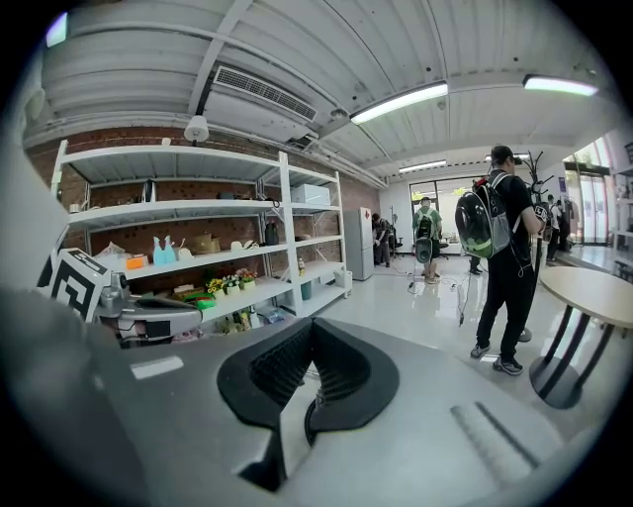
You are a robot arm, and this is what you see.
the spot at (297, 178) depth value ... 1787 millimetres
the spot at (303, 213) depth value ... 2297 millimetres
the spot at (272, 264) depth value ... 1973 millimetres
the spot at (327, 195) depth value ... 1906 millimetres
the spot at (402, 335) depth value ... 1270 millimetres
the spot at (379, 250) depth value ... 3833 millimetres
